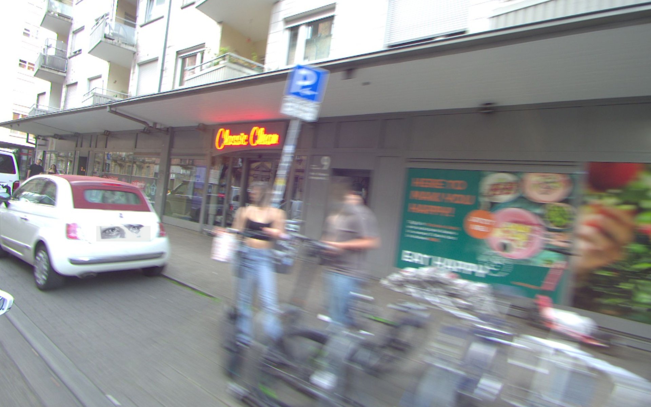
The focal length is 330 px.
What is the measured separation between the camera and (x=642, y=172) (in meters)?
4.68

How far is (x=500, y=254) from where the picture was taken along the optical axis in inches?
222

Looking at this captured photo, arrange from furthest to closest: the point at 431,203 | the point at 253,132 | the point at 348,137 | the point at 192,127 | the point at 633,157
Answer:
the point at 192,127 > the point at 253,132 > the point at 348,137 > the point at 431,203 > the point at 633,157

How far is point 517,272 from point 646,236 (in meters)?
1.67

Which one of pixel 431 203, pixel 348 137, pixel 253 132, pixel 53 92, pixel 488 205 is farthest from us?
pixel 53 92

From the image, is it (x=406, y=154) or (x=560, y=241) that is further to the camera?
(x=406, y=154)

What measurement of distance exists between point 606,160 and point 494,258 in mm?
2104

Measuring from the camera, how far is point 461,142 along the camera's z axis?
6147 millimetres

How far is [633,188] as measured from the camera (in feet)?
15.5

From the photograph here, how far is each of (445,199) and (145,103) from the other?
845 cm

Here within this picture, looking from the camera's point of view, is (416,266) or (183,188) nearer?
(416,266)

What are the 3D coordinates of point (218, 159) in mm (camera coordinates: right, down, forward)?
(-3492, -1631, 10787)

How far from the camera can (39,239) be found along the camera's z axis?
4.37m

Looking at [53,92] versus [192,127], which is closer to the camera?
[192,127]

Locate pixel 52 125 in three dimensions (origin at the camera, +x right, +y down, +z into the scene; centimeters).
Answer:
(-1314, -402, 1598)

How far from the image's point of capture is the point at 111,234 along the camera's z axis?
4.58 metres

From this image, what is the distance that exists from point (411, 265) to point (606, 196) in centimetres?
318

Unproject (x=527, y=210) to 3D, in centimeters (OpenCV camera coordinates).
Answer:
(327, -3, 545)

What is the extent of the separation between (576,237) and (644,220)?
80cm

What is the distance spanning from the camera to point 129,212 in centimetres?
499

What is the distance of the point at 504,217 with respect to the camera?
567 centimetres

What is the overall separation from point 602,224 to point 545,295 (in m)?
1.32

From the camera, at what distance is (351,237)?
2957 mm
